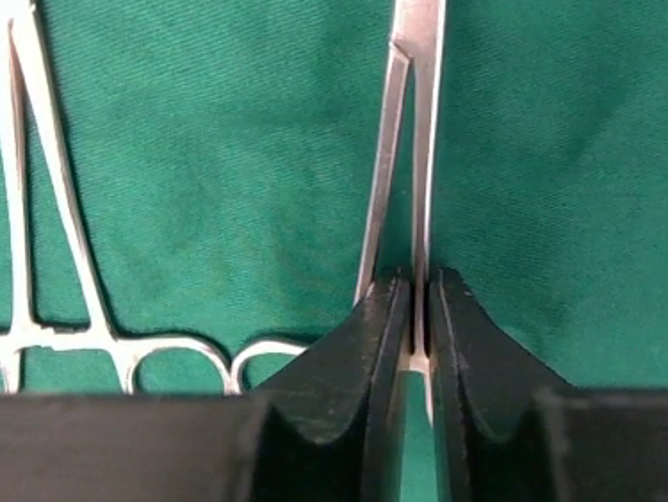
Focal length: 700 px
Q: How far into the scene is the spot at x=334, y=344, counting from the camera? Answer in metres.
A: 0.099 metres
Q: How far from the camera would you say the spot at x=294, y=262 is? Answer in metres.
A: 0.148 metres
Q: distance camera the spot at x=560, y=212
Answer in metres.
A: 0.139 metres
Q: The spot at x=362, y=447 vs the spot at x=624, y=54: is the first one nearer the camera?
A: yes
